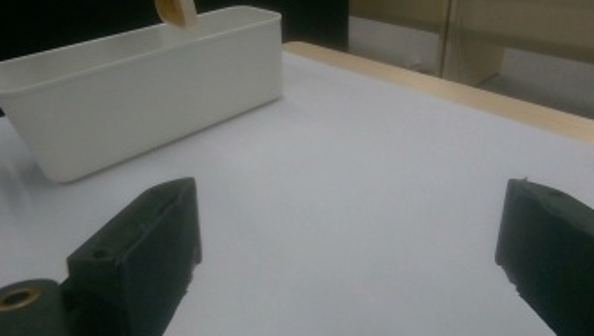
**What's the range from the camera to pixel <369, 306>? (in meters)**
0.229

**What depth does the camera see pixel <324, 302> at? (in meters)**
0.233

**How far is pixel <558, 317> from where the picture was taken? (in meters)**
0.078

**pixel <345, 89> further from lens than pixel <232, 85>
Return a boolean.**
true

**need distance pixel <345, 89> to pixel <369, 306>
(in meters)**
0.314

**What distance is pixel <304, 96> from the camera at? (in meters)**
0.479

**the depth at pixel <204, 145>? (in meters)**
0.403

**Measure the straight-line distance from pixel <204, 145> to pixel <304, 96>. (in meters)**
0.143

